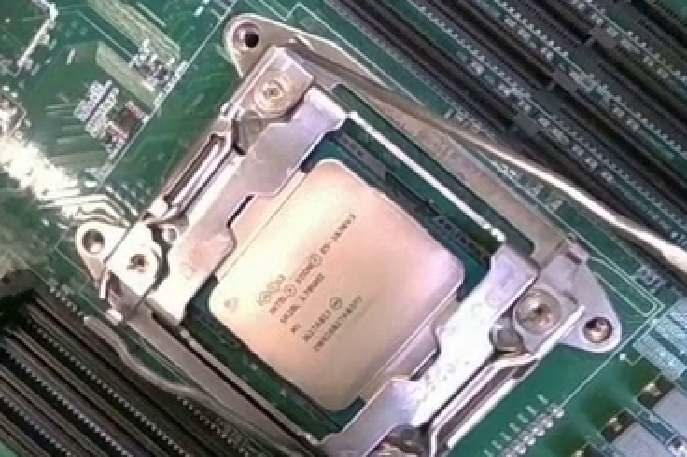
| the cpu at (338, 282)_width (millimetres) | 39 |
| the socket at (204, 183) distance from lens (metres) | 0.155 |
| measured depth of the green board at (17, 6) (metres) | 0.162 |
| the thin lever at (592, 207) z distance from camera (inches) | 5.7 |
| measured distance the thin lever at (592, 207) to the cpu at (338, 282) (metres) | 0.052 |
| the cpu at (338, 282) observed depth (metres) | 0.152 |
